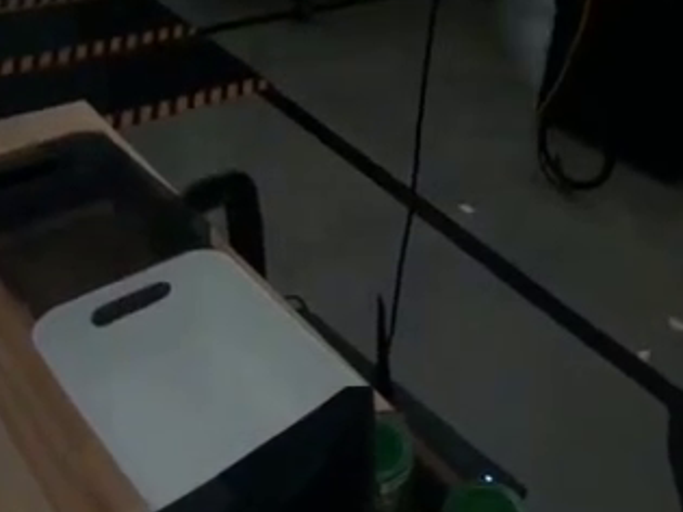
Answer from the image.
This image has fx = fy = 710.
Measured from the camera, the surface at [534, 395] is 166cm away.
Between the surface at [469, 328] and the surface at [187, 7], the distance is 232cm.
The estimated distance from the surface at [562, 285] to the surface at [556, 317] is 14cm.
In this image, the depth of the surface at [469, 328] is roughly 184cm.
Seen from the camera, the surface at [556, 317] lies at a depth of 187cm.
The photo places the surface at [155, 458] at a depth of 49cm.
